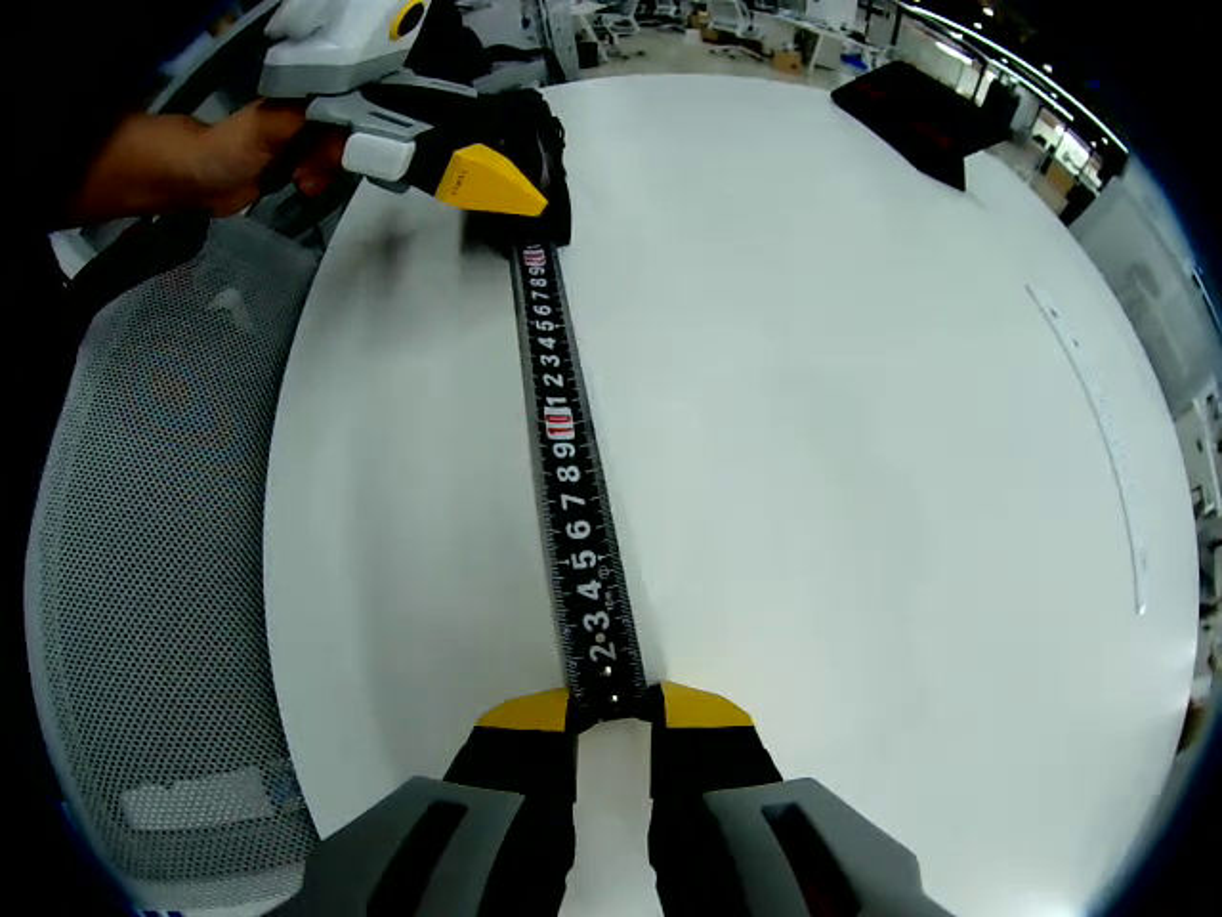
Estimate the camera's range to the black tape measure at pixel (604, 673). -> Its depth is about 10.6 cm.
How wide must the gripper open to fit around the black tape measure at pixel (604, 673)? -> I'd put it at 2.1 cm.
